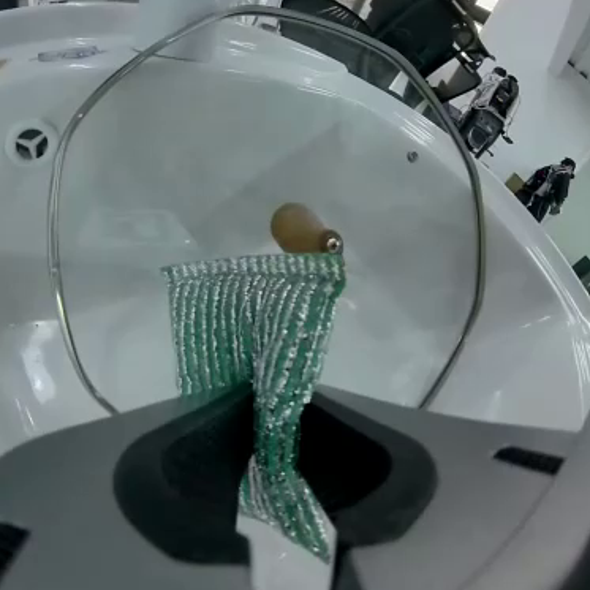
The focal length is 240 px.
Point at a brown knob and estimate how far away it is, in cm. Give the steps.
Location: (302, 228)
Edges: (271, 228), (331, 228)
Apparent size = 331 - 271 = 60 px
Real size ~ 4.3 cm
Depth = focal length * real size / apparent size = 240 * 4.3 / 60 = 17.2 cm
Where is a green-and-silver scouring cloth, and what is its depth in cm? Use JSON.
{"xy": [258, 320], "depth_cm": 8.6}
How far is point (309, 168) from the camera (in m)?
0.232
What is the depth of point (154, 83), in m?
0.105
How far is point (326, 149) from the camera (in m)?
0.228
